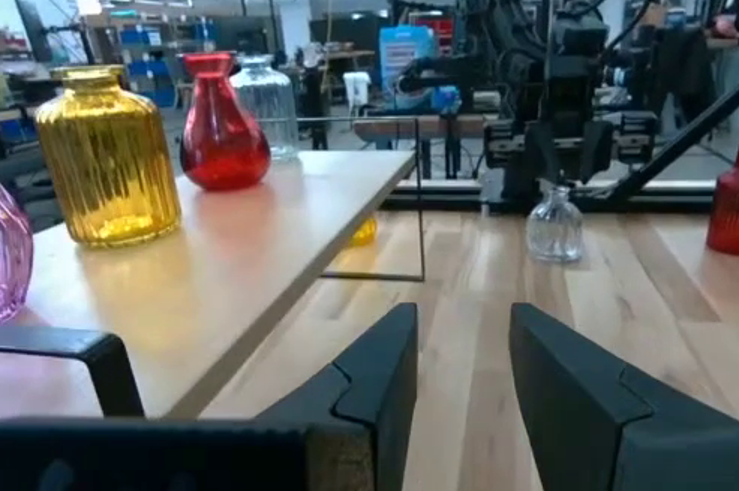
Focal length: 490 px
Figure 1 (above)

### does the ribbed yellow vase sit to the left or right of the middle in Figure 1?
Left

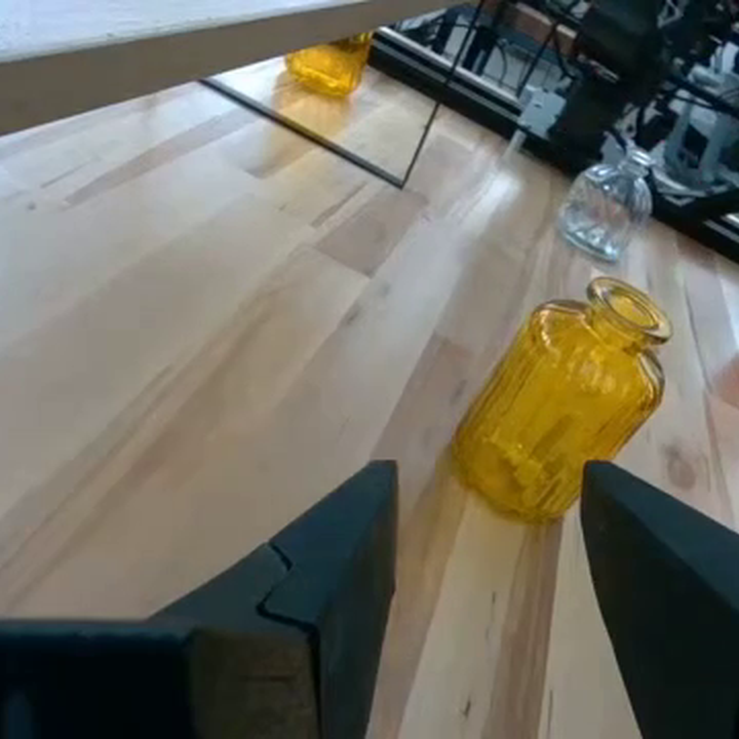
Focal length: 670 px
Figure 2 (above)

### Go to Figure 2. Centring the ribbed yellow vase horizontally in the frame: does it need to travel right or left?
Left

